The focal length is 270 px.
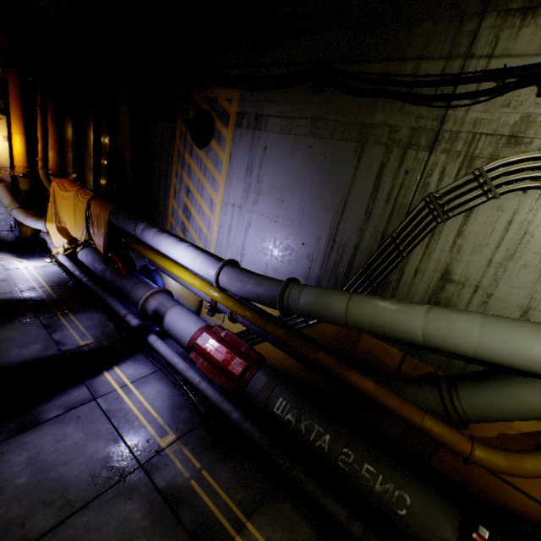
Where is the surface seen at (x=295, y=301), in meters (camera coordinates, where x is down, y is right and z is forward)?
(0.45, 0.37, 3.99)

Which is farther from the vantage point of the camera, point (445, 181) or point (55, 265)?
point (55, 265)

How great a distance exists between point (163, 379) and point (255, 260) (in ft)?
9.82

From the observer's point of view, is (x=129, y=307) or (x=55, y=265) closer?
(x=129, y=307)

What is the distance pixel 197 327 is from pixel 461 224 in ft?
16.5

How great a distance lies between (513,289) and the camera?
135 inches

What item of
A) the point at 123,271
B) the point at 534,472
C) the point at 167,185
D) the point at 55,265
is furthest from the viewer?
the point at 55,265

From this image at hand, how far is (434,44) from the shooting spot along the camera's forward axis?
3590 mm

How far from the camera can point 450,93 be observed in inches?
140

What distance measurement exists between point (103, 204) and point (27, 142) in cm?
423

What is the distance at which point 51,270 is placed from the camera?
8.22 meters

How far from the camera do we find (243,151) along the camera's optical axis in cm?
576

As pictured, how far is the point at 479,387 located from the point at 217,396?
3.85m

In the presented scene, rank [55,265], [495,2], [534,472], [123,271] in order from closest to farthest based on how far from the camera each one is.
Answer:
[534,472] → [495,2] → [123,271] → [55,265]

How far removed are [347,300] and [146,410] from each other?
3806 millimetres

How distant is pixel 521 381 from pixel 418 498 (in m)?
1.93

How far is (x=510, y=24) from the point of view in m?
3.14

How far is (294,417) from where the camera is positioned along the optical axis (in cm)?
430

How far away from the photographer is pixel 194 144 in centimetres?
660

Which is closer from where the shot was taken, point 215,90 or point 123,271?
point 215,90

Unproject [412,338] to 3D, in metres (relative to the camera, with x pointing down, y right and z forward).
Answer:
(0.78, 1.63, 3.11)

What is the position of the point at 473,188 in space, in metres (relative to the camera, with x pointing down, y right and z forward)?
(-1.05, 2.63, 3.49)

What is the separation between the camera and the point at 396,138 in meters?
4.00
